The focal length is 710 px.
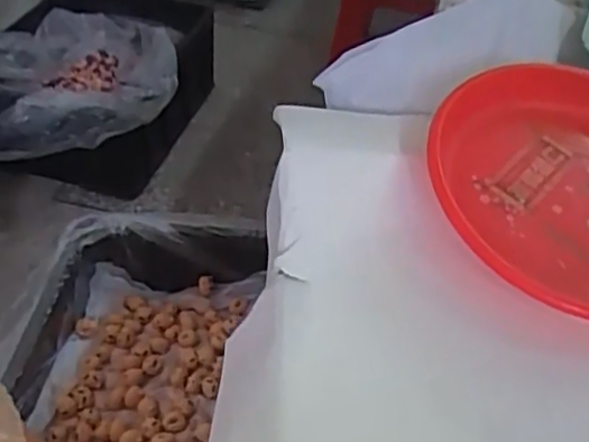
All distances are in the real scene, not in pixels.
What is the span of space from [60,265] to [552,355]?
764 millimetres

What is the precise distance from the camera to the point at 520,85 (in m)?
0.572

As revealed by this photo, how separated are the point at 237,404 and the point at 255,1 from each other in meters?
2.162

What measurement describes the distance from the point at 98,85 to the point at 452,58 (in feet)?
4.624

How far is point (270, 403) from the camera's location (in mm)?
422

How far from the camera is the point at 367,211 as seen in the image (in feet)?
1.626

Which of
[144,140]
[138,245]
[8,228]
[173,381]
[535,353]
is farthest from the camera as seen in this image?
[8,228]

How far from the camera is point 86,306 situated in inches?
41.63

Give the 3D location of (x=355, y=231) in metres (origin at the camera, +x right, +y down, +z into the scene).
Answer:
(0.042, 0.007, 0.489)

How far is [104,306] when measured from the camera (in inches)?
42.34

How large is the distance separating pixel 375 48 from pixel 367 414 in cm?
30.8

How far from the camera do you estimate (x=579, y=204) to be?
1.713 ft

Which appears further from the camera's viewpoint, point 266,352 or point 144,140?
point 144,140

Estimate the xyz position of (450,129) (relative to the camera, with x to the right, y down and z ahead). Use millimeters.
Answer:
(117, -69, 526)

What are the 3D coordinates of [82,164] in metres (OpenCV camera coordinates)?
(-0.455, -0.122, 1.537)

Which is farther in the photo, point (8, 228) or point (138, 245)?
point (8, 228)

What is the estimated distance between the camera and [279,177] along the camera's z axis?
530 mm

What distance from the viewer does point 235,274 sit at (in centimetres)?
108.2

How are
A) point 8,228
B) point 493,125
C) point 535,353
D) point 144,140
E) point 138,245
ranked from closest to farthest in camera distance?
1. point 535,353
2. point 493,125
3. point 138,245
4. point 144,140
5. point 8,228

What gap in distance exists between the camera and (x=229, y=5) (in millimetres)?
2513

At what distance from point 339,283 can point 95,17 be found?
1.708 metres

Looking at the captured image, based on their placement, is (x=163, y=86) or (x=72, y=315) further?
(x=163, y=86)

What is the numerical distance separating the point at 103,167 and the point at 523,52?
3.635 feet
